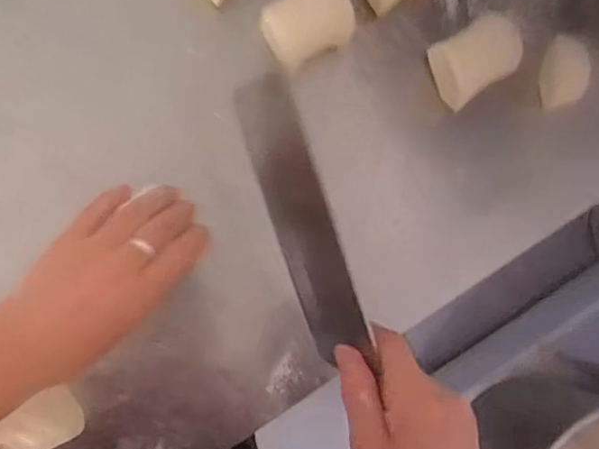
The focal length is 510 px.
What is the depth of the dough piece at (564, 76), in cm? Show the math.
Opposite edges: (563, 34), (563, 106)
Actual size ≈ 6.3 cm
Size in pixels = 106 − 34 = 72 px
Depth = focal length × actual size / size in pixels = 510 × 6.3 / 72 = 44.6 cm
